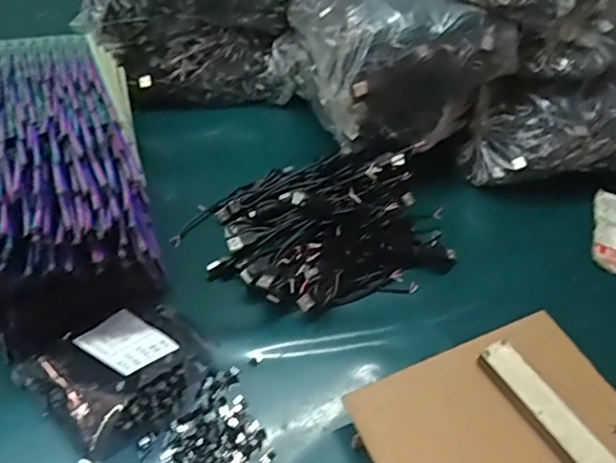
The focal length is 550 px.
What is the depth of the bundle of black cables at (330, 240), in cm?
56.1
